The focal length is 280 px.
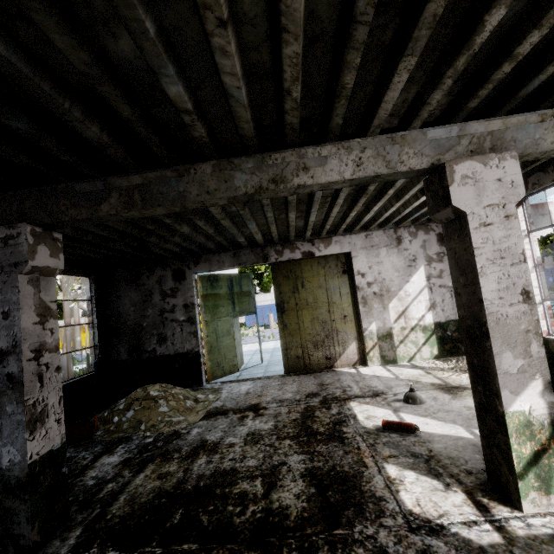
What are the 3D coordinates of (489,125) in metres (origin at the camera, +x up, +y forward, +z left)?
(1.78, 3.24, -2.48)

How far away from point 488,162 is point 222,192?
3.18 m

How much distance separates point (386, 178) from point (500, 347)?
7.78 ft

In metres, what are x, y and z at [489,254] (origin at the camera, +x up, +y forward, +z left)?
(0.26, 3.15, -2.42)

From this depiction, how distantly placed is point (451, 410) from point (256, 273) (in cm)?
3382

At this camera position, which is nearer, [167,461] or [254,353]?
[167,461]

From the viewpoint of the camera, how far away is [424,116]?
3.30 metres

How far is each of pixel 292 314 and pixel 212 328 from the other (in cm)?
299

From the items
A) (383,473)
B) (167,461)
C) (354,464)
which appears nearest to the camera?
(383,473)

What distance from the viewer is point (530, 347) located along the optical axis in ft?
10.0

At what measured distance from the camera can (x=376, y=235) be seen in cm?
945

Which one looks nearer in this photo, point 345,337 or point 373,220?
point 373,220

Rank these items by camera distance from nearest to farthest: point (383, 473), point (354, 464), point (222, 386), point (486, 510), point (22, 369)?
1. point (486, 510)
2. point (22, 369)
3. point (383, 473)
4. point (354, 464)
5. point (222, 386)

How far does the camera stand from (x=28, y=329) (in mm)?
3488

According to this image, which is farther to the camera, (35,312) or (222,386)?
(222,386)

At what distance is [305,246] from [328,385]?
177 inches

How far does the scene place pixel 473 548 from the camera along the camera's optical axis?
2631mm

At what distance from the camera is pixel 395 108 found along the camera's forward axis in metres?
3.34

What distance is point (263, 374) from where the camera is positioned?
10328mm

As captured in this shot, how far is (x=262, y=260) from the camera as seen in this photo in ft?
31.5

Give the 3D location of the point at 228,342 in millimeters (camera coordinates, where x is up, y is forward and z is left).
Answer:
(-2490, 10555, 1864)

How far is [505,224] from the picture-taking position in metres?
3.17

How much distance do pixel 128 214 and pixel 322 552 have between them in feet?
14.5
